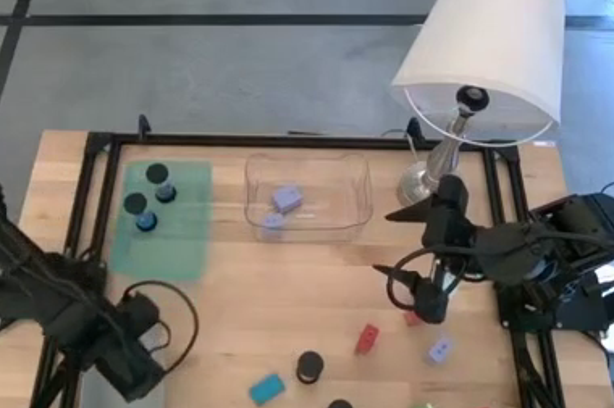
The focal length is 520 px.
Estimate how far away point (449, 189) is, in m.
0.654
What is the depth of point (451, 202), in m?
0.652
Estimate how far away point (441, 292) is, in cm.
62.7
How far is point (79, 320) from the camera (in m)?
0.617
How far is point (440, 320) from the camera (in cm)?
64.0
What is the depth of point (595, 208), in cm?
56.2
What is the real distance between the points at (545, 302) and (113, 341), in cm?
71.7
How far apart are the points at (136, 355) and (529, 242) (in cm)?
49.3
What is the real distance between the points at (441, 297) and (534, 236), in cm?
15.0
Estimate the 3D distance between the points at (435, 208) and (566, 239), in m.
0.157
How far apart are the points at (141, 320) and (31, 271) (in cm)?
19.0
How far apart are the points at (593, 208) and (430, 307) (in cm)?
20.8
